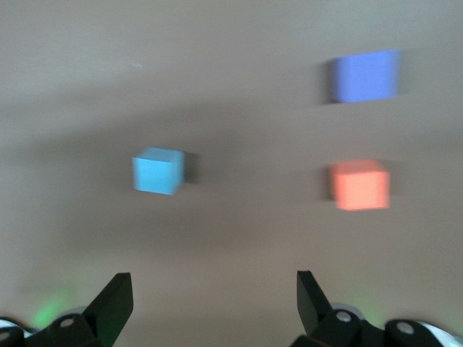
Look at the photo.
**Question:** wrist camera: gripper needs up or down to point at the blue block near <367, 76>?
**Answer:** up

**Question:** Which vertical way does the arm shift, in its camera's picture, to aim straight at the orange block near <359, 181>?
**Answer:** up

**Question:** Does the orange block near <359, 181> sit on the left-hand side of the gripper in this picture?
**Answer:** no

**Question:** Need the left-right offset of the blue block near <367, 76> wrt the fingertips. Measure in millimeters. Digits only. Use signs: + is right.
**Answer:** 186

**Question:** How far does the TCP still need to travel forward to reach the level of the blue block near <367, 76> in millimeters? Digits only.
**Answer:** 215

